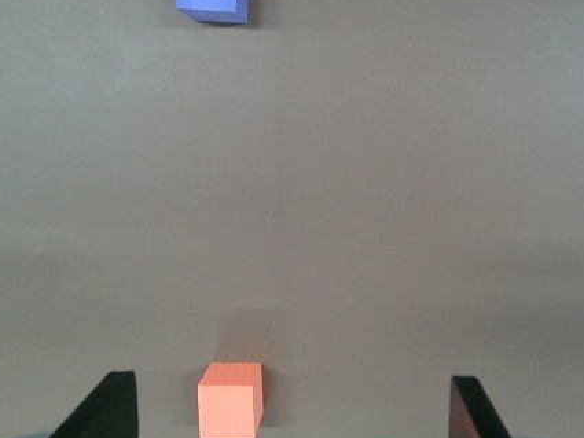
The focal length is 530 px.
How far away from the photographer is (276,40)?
0.575m

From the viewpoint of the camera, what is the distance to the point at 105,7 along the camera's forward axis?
587 mm

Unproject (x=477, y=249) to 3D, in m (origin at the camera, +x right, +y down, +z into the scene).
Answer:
(0.212, 0.034, 0.595)

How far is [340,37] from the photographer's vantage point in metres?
0.568

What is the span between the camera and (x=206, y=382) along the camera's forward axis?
60.4cm

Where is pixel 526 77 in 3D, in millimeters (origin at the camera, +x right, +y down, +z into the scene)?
(257, -155, 556)

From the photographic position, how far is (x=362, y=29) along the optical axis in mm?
564

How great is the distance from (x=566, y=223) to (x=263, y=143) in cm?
35.5

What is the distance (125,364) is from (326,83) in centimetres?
40.9

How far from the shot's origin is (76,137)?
0.616 m

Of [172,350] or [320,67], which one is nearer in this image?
[320,67]

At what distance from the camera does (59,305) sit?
2.149ft

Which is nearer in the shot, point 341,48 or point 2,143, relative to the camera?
point 341,48

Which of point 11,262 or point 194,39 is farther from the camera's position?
point 11,262

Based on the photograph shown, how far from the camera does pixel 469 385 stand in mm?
137

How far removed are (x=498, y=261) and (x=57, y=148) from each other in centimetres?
51.9

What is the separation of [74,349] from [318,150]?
0.377 meters

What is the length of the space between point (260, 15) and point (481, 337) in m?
0.443

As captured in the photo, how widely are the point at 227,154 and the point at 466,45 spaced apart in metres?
0.290

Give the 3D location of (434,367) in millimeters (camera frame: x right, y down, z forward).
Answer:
(169, 175, 625)

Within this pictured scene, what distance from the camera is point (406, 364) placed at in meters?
0.628
